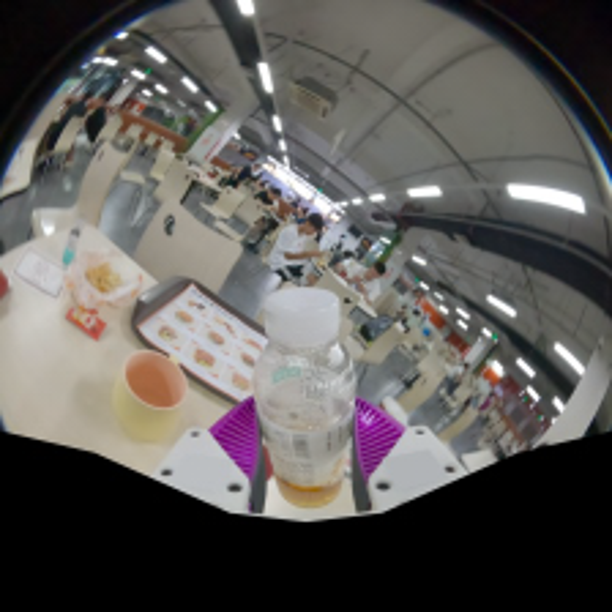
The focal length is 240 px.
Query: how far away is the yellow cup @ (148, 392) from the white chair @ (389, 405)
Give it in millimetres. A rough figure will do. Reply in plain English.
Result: The straight-line distance between the white chair @ (389, 405) and the yellow cup @ (148, 392) is 511 millimetres.
